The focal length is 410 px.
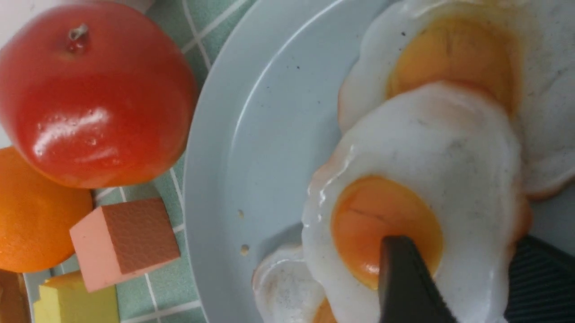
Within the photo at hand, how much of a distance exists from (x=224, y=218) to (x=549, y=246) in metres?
0.13

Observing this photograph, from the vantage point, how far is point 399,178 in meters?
0.12

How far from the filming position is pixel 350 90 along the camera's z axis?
0.478ft

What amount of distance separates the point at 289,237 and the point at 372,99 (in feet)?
0.22

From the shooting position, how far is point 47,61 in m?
0.15

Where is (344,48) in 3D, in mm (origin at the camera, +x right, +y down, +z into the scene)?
(18, -45, 151)

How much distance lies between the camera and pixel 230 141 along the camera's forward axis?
0.19 m

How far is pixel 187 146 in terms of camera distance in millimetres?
181

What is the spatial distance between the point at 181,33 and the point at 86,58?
0.198ft

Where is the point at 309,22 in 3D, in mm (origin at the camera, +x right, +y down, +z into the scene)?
(5, -57, 158)

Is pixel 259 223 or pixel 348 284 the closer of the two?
pixel 348 284

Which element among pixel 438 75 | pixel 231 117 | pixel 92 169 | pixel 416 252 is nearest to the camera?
pixel 416 252

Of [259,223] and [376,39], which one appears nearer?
[376,39]

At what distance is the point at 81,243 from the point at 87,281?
20 millimetres

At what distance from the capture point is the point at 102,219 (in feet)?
0.65

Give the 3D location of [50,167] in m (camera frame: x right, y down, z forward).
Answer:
(-0.094, -0.001, 0.157)

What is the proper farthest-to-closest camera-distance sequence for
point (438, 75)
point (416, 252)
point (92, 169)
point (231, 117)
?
point (231, 117) > point (92, 169) > point (438, 75) > point (416, 252)

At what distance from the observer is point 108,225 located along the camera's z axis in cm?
19.8

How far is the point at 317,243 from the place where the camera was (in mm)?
143

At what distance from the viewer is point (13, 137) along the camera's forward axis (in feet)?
0.51

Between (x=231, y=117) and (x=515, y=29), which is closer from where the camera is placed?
(x=515, y=29)

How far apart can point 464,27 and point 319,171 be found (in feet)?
0.20

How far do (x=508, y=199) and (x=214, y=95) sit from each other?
121 millimetres
